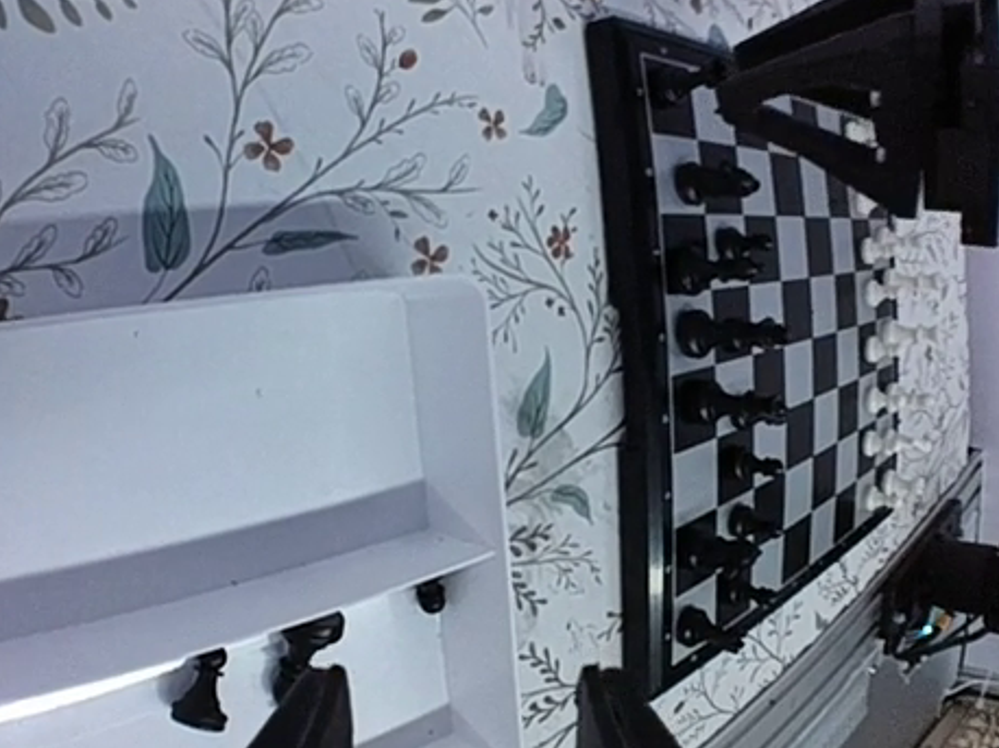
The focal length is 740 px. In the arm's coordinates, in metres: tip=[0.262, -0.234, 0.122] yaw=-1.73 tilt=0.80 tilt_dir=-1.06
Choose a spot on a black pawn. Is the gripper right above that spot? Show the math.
Black pawn: at (195, 709)
Where the gripper would land: (195, 524)
Offset right in the picture: about -0.007 m
Offset up in the picture: about -0.050 m
Picture right, in the arm's axes = (cos(yaw), sin(yaw)) = (cos(-1.73), sin(-1.73)) = (-0.159, -0.987)
Picture up, in the arm's axes = (-sin(yaw), cos(yaw)) = (0.987, -0.159)
Move = offset right * picture right + offset up * picture up = -0.007 * (-0.159, -0.987) + (-0.050) * (0.987, -0.159) = (-0.048, 0.015) m
Target = tip + move = (0.262, -0.234) + (-0.048, 0.015) = (0.214, -0.219) m
Length of the move = sqrt((-0.048)^2 + 0.015^2) = 0.050 m
Lined up (within 0.02 m)? 0.050 >= 0.02, so no
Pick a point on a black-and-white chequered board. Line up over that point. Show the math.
Black-and-white chequered board: at (810, 288)
Where the gripper would land: (195, 524)
Offset right in the picture: about 0.303 m
Offset up in the picture: about 0.073 m
Picture right, in the arm's axes = (cos(yaw), sin(yaw)) = (cos(-1.73), sin(-1.73)) = (-0.159, -0.987)
Picture up, in the arm's axes = (-sin(yaw), cos(yaw)) = (0.987, -0.159)
Move = offset right * picture right + offset up * picture up = 0.303 * (-0.159, -0.987) + 0.073 * (0.987, -0.159) = (0.024, -0.311) m
Target = tip + move = (0.262, -0.234) + (0.024, -0.311) = (0.286, -0.545) m
Length of the move = sqrt(0.024^2 + (-0.311)^2) = 0.312 m
Lined up before the move (within 0.02 m)? 0.312 >= 0.02, so no
